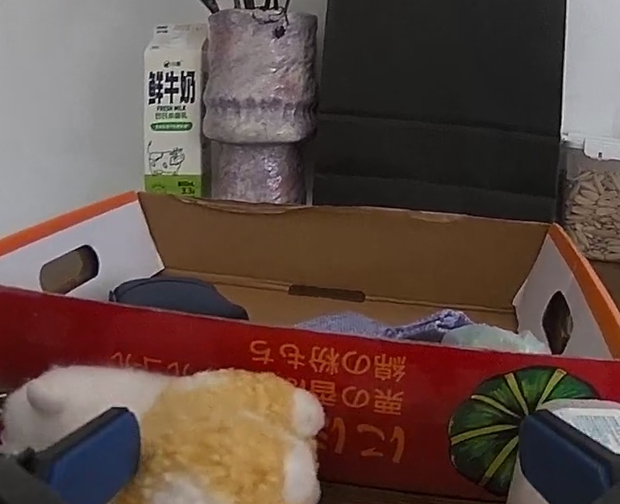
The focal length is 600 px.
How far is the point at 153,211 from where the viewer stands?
1.587 ft

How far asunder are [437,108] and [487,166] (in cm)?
7.9

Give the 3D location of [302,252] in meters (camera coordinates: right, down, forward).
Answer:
(-0.006, 0.000, 0.463)

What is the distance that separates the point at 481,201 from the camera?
1.987 ft

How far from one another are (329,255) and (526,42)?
308mm

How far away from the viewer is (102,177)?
87.3cm

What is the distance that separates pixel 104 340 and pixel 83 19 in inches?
29.09

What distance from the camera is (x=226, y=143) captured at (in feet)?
2.239

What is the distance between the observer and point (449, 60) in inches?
23.15

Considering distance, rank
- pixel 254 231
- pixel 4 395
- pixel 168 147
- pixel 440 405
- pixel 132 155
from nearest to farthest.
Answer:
pixel 440 405
pixel 4 395
pixel 254 231
pixel 168 147
pixel 132 155

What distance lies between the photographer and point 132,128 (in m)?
0.838

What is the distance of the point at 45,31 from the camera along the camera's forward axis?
84.1 centimetres

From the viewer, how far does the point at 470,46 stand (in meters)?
0.578

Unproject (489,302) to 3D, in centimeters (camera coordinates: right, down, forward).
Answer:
(13.5, 3.8, 43.8)

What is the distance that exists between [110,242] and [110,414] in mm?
327

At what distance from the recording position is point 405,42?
0.599m

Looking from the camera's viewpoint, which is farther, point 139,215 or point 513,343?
point 139,215

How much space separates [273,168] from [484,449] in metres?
0.509

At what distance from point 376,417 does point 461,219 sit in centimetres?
23.4

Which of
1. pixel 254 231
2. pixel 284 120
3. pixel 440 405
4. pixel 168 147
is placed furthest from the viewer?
pixel 168 147

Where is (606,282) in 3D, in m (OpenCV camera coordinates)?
(0.282, 0.028, 0.523)

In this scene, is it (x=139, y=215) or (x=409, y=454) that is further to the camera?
(x=139, y=215)

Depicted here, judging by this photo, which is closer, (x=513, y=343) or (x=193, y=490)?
(x=193, y=490)
